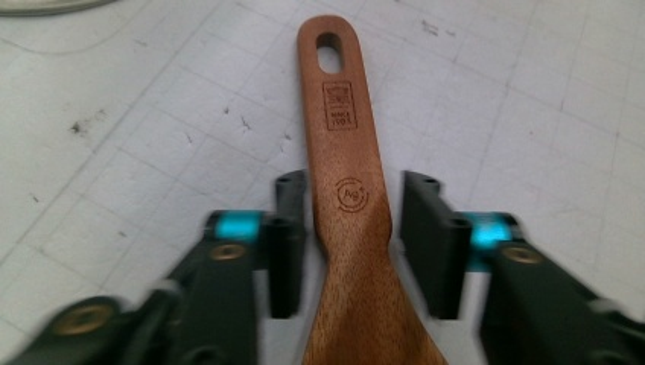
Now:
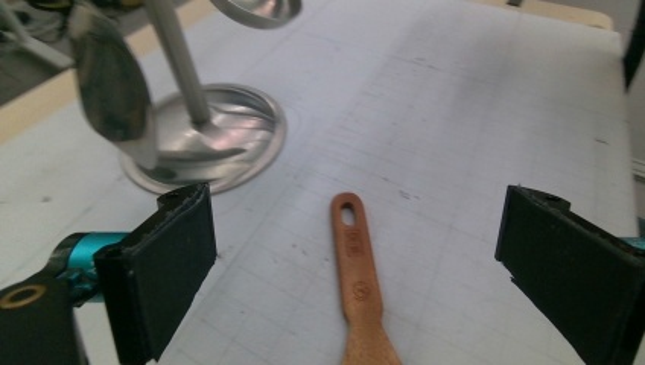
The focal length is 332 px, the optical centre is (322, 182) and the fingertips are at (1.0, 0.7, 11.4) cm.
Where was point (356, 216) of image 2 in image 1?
[345, 58]
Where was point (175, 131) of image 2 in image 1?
out of view
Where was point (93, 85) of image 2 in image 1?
out of view
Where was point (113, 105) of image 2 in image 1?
out of view
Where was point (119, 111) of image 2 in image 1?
out of view
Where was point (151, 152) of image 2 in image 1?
out of view
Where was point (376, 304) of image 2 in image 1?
[379, 220]
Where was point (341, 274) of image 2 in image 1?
[315, 163]
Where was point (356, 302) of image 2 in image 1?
[343, 215]
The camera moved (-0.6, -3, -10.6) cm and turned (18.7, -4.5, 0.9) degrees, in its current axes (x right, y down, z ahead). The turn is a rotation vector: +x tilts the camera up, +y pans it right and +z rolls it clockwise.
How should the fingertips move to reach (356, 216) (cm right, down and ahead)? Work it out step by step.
In image 1: (345, 58)
Lens distortion: small
Without the rotation = (345, 58) rotated by (-18.7, 4.5, -0.9) degrees = (368, 171)
Parallax in y = 171 - 216 = -45 px
Pixels from centre = 171 - 182 = -11 px
Depth = (focal length · move down - pixels from centre · move ahead) / parallax = (332 · (-3) - (-11) · (-10.6)) / (-45) = (-996 - 116.6) / (-45) = -1112.6 / (-45) = 24.7 cm
Right of the camera = (x - centre x) · depth / focal length = (356 - 322) · 24.7 / 332 = 2.5 cm
Down from the camera = (y - centre y) · depth / focal length = (216 - 182) · 24.7 / 332 = 2.5 cm
From the fingertips = (right, down, depth) - fingertips = (2.5, 2.5, 24.7) - (1.0, 0.7, 11.4) = (1.5, 1.8, 13.3) cm
Between the fingers? no
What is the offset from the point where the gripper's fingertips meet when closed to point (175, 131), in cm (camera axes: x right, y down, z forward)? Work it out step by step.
In image 1: out of view, so can't triangulate
Depth ≈ 29.3 cm
Right of the camera = (x - centre x) · depth / focal length = (175 - 322) · 29.3 / 332 = -13.0 cm
Down from the camera = (y - centre y) · depth / focal length = (131 - 182) · 29.3 / 332 = -4.5 cm
From the fingertips = (right, down, depth) - fingertips = (-13.0, -4.5, 29.3) - (1.0, 0.7, 11.4) = (-14.0, -5.2, 17.9) cm
Between the fingers? no
